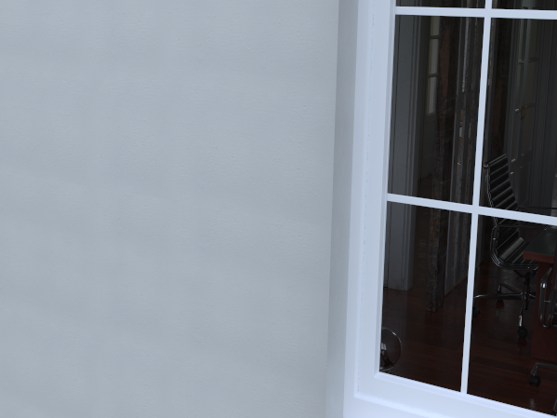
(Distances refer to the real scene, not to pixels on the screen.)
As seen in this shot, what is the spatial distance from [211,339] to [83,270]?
629 millimetres

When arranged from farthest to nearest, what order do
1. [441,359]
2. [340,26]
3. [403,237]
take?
[403,237]
[441,359]
[340,26]

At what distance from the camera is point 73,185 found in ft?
10.6

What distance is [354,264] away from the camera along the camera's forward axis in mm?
2504

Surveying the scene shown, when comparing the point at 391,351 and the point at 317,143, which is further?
the point at 391,351

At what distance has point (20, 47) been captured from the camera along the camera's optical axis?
3.22 meters

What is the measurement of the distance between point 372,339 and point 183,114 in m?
1.01

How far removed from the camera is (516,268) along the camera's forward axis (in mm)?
5010

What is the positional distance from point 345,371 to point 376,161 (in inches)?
26.5

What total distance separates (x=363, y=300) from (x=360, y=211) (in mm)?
280

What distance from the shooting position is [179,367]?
10.2ft

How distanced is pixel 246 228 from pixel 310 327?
40 cm

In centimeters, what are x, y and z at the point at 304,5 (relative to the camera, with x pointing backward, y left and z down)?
(-256, -8, -64)

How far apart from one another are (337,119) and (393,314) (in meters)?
3.25

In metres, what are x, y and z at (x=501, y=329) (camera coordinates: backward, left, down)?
(-5.16, -1.39, 0.74)

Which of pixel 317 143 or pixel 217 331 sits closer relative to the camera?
pixel 317 143

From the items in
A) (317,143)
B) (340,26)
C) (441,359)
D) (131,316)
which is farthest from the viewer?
(441,359)

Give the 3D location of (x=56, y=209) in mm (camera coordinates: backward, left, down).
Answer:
(-3291, 878, 2)

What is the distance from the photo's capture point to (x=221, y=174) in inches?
112

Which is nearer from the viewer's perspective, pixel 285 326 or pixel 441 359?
pixel 285 326

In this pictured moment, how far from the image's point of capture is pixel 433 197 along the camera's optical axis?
525cm

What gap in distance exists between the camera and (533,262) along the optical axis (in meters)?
5.01

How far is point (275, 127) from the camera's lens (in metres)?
2.70
